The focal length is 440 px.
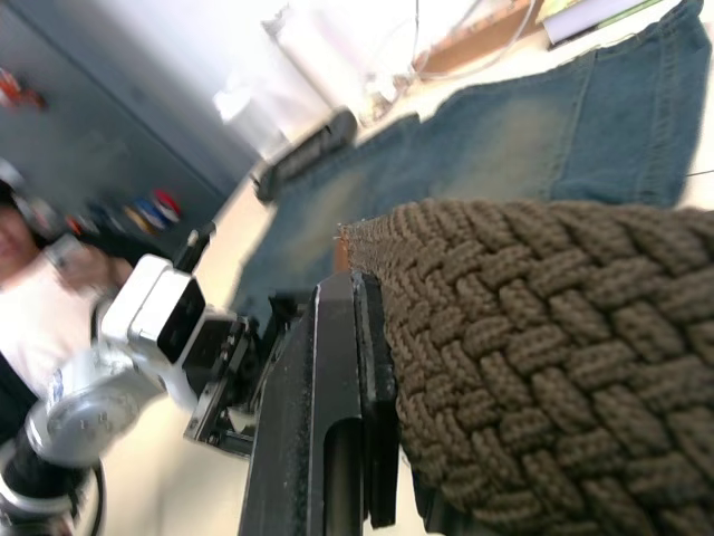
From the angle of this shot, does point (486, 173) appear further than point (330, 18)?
No

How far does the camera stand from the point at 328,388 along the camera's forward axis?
6.1cm

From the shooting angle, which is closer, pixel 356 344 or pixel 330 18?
pixel 356 344

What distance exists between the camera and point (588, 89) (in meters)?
0.37

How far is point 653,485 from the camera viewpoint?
0.159ft

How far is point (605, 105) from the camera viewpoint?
0.35 metres

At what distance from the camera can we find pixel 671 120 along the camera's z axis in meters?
0.29

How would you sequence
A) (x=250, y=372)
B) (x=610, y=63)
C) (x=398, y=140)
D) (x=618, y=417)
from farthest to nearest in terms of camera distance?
(x=398, y=140), (x=610, y=63), (x=250, y=372), (x=618, y=417)

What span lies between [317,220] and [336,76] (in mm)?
309

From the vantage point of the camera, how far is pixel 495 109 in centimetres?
44.5

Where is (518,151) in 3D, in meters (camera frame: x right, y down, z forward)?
(0.143, -0.101, 0.385)

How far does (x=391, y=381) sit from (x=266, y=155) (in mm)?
897

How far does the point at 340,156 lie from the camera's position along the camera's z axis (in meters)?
0.64

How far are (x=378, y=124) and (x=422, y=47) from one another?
0.13 metres

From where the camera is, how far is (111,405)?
27.8 cm

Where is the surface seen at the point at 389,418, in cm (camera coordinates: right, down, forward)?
(0.5, 2.1, 6.0)

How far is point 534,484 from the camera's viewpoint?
0.185 feet

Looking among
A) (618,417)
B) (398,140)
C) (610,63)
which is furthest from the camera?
(398,140)

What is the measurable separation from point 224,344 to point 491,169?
278 mm

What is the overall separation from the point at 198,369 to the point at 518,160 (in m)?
0.30

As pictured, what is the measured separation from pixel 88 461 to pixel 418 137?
0.44 m

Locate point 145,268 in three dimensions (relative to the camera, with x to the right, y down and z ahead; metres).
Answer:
(-0.124, 0.002, 0.253)

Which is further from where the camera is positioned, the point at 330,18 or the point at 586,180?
the point at 330,18
